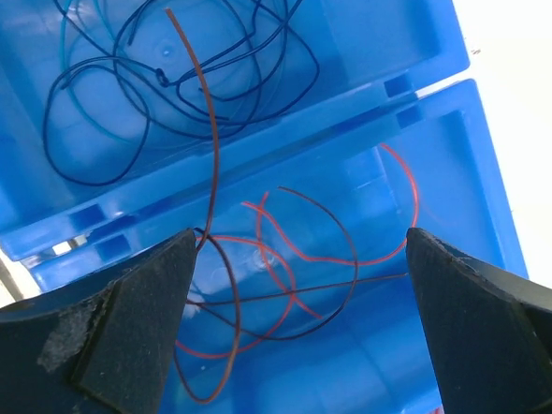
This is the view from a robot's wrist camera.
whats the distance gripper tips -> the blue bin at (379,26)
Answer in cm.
12.5
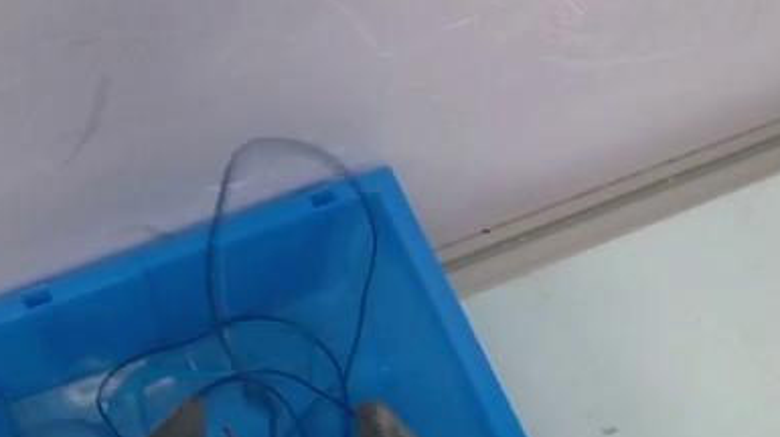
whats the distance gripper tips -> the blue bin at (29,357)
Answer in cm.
26.2
